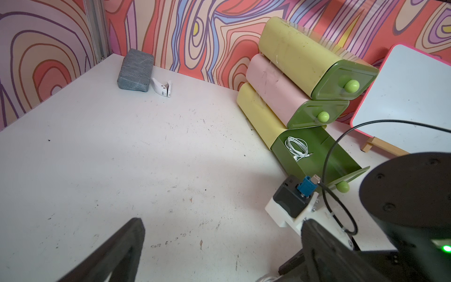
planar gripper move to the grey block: 22.4 cm to the left, 3.4 cm up.
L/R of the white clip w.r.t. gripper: Left.
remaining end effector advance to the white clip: 35.5 cm.
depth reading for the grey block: 38.3 cm.
